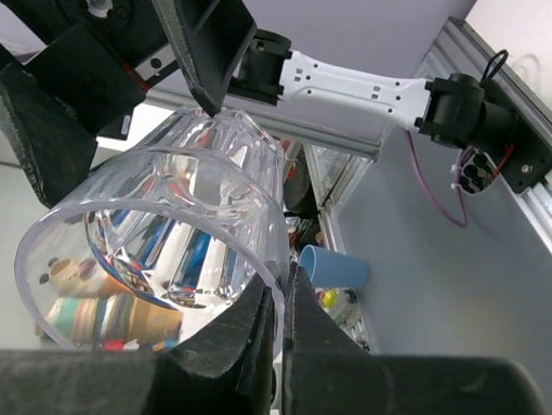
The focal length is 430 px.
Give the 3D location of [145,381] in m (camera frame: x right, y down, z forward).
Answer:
(-0.010, 0.013, 0.032)

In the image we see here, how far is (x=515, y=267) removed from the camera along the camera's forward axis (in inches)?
21.07

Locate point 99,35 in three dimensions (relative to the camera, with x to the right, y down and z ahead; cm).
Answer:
(-9.5, -9.2, 23.3)

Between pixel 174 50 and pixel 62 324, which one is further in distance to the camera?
pixel 174 50

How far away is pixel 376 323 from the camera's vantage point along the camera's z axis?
0.812 metres

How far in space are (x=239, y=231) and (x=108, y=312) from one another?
0.212ft

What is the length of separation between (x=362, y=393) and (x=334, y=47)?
83.2 cm

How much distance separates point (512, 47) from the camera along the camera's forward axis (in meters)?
0.617

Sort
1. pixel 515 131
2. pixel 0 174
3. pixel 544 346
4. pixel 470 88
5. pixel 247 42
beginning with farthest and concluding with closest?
pixel 0 174 > pixel 515 131 > pixel 470 88 > pixel 544 346 > pixel 247 42

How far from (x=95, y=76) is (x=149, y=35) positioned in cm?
3.8

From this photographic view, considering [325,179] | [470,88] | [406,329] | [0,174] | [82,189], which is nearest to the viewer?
[82,189]

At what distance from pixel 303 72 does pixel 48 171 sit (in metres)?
0.429

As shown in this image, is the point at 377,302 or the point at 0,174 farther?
the point at 0,174

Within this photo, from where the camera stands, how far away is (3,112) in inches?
7.92

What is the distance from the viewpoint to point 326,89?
567 mm

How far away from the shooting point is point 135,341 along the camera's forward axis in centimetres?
14.5

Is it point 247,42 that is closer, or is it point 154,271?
point 154,271

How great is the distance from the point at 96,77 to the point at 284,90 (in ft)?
1.192

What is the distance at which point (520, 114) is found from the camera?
22.22 inches

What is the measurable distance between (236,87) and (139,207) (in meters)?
0.509

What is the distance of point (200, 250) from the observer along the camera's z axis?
0.538ft

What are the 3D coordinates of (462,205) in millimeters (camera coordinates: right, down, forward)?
(291, -3, 647)

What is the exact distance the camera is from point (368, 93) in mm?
558
